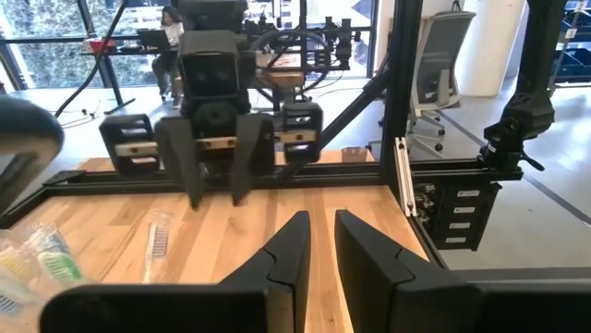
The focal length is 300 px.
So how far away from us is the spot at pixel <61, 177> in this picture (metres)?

0.66 m

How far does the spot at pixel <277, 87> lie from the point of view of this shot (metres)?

1.77 m

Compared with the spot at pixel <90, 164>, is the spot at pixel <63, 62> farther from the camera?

yes

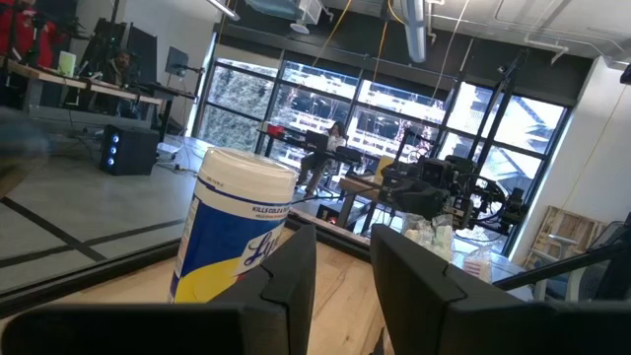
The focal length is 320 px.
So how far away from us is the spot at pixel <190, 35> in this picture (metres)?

4.74 m

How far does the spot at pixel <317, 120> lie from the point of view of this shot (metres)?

4.88 m

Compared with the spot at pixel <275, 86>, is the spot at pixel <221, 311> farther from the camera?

no

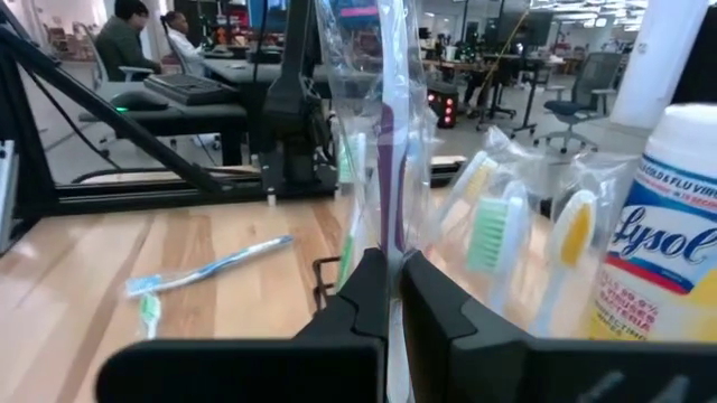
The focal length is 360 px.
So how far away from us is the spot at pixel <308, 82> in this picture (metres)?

0.53 m

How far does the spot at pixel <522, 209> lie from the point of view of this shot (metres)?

0.13 m

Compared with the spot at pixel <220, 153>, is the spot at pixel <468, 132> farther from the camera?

yes

